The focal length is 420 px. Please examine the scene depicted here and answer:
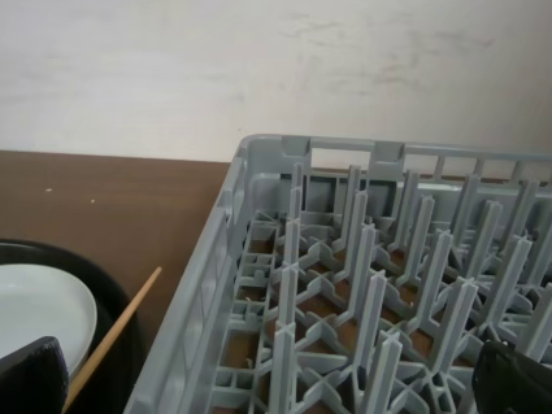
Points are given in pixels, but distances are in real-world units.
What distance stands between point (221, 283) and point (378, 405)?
12.4cm

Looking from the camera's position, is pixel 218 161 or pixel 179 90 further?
pixel 218 161

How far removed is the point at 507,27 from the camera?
0.525 meters

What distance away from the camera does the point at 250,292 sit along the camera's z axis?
36.6cm

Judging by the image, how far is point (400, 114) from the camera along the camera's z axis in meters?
0.582

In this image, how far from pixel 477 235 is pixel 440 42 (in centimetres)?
29.2

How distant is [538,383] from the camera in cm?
7.5

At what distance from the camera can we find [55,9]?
540mm

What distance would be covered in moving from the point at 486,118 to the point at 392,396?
17.60 inches

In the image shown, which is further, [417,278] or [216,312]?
[417,278]

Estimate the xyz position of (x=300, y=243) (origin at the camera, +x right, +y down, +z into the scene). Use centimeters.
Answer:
(2.4, 3.7, 42.7)

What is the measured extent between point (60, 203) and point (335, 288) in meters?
0.349

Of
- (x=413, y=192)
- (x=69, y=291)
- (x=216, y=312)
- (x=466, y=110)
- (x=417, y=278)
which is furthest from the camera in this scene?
(x=466, y=110)

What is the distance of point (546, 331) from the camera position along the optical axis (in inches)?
10.33

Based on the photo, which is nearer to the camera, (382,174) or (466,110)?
(382,174)

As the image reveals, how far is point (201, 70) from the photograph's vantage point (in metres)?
0.568

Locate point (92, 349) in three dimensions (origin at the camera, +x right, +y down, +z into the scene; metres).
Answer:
(-0.130, 0.101, 0.294)

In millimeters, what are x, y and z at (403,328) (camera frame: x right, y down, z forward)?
(98, 94, 326)

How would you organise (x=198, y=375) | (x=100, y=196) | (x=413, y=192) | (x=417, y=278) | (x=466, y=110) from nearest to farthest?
(x=198, y=375), (x=417, y=278), (x=413, y=192), (x=100, y=196), (x=466, y=110)

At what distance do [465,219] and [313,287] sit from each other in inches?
6.93

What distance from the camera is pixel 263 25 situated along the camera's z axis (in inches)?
21.18

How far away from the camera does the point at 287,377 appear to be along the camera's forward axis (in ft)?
0.791

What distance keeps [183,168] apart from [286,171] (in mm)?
209
